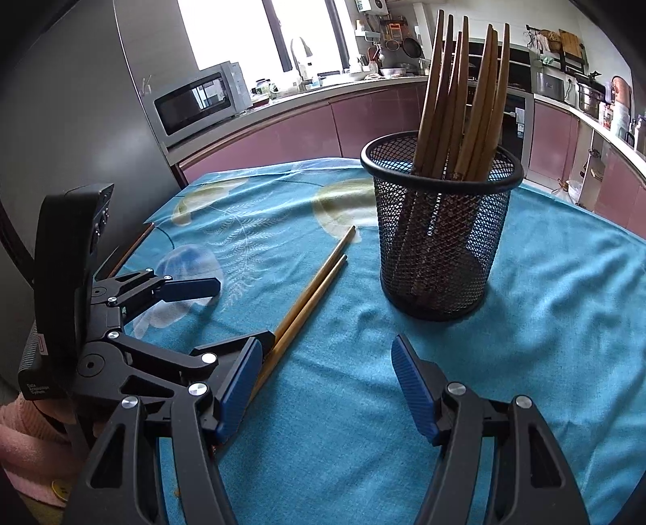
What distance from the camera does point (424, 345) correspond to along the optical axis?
139 mm

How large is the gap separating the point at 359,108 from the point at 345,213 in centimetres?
114.0

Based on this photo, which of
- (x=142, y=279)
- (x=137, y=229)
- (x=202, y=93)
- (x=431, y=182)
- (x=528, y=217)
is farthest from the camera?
(x=202, y=93)

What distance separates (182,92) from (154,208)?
1.663 ft

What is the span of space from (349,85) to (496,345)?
1.262 m

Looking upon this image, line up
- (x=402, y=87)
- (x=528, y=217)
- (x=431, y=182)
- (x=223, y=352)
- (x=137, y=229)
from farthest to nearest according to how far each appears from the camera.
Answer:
(x=402, y=87), (x=137, y=229), (x=528, y=217), (x=223, y=352), (x=431, y=182)

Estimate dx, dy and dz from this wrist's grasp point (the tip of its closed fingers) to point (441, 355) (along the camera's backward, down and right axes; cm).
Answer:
(-0.1, 0.9, 6.8)

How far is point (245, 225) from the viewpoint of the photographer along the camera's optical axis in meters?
0.278

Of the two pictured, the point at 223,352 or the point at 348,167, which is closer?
the point at 223,352

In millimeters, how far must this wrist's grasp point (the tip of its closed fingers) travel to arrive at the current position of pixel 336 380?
24

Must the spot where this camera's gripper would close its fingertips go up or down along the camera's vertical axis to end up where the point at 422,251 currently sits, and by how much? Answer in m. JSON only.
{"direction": "up", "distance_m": 0.051}

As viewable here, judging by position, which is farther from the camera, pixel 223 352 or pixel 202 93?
pixel 202 93

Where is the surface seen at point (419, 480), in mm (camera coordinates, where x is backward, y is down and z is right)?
(-86, 99, 47)

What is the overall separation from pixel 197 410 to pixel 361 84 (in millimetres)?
1394

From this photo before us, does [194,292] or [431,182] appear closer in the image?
[431,182]

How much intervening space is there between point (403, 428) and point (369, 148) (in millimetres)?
155

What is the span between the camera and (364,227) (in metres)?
0.229

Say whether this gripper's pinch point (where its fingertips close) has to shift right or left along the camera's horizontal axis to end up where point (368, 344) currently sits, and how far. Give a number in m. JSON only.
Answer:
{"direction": "right", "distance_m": 0.026}

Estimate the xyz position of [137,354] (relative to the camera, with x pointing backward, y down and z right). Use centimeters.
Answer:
(-9.2, 3.6, -9.2)

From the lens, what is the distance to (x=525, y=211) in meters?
0.194

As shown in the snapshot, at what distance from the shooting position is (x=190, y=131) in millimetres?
714

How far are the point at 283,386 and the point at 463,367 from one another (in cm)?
10.8

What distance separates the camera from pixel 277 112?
751mm

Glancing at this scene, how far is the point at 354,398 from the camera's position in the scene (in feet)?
0.416

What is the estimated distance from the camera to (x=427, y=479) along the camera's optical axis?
85 mm

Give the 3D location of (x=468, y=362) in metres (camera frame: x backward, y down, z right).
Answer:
(-0.123, 0.049, 0.084)

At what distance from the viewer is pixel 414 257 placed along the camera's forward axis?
12.5 centimetres
